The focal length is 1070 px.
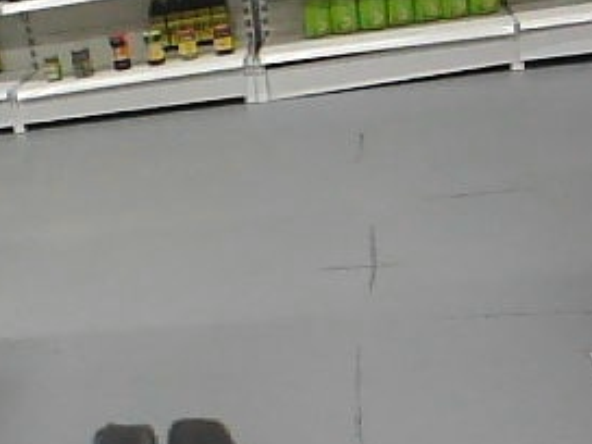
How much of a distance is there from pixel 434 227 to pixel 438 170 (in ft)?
1.32

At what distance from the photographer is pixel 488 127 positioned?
10.990 feet

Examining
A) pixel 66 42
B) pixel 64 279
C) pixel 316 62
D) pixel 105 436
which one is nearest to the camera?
pixel 105 436

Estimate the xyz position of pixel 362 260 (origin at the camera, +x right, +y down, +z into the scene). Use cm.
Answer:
(15.2, 9.0, 254.6)

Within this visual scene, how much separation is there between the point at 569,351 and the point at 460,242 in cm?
55.9

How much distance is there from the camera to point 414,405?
193.7cm

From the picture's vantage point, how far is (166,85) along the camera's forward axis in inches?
156.29

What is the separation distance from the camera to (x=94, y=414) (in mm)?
2011

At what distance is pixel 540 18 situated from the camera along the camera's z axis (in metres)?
3.92

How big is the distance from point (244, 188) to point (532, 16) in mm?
1439

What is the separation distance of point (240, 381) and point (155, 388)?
0.17 meters

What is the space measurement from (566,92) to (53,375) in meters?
2.08

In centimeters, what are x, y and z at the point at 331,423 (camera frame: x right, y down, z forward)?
(6.1, 35.4, 191.0)

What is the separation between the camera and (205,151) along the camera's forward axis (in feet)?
11.44

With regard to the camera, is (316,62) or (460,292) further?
(316,62)

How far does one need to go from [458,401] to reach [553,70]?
2.15m

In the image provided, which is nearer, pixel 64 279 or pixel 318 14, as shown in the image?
pixel 64 279

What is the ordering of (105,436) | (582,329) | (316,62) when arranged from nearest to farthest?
(105,436), (582,329), (316,62)

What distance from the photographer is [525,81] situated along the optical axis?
12.254 feet

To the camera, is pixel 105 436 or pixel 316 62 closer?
pixel 105 436

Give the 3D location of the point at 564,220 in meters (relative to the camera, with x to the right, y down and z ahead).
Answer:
(0.618, -0.002, 2.622)

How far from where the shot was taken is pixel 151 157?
138.51 inches

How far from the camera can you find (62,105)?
400.7cm
